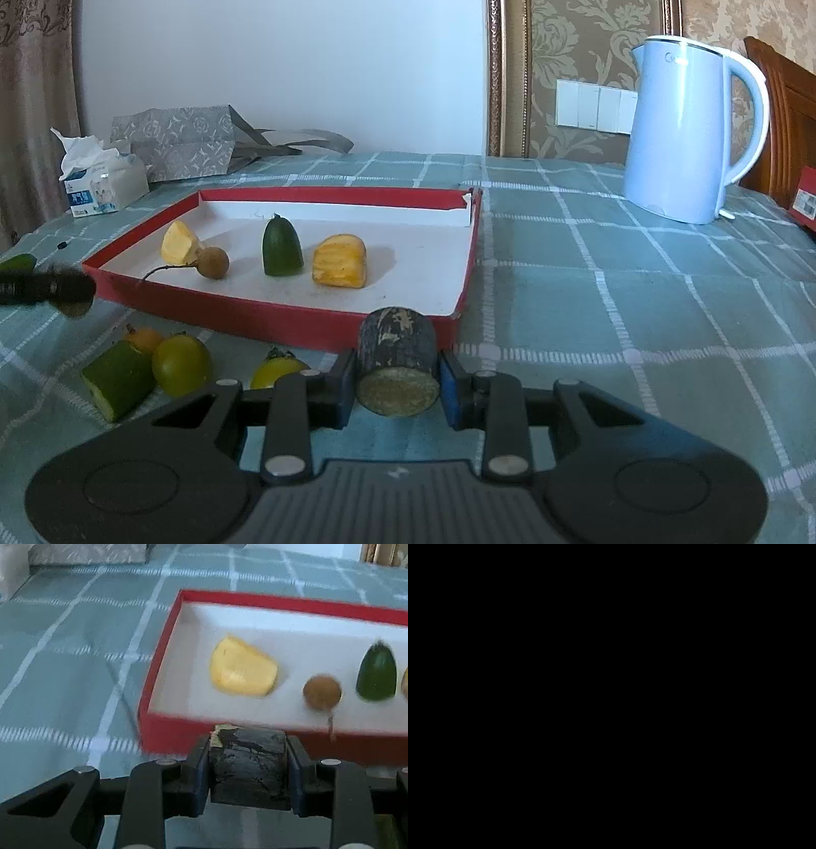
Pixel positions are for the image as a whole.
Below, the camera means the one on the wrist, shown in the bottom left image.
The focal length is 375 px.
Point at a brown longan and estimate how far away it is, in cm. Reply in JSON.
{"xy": [322, 693], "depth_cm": 25.5}
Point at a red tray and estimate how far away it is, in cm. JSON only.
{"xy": [401, 748], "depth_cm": 21.3}
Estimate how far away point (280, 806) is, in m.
0.129
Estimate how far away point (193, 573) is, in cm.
48.7
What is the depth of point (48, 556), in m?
0.447
